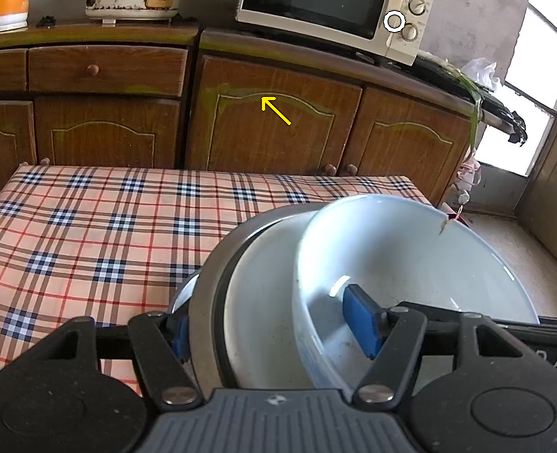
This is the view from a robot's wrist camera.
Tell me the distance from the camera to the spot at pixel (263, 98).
roughly 68.3 centimeters
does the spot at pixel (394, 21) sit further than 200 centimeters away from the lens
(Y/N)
N
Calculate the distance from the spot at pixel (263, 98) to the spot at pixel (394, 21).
roughly 38.6 centimeters
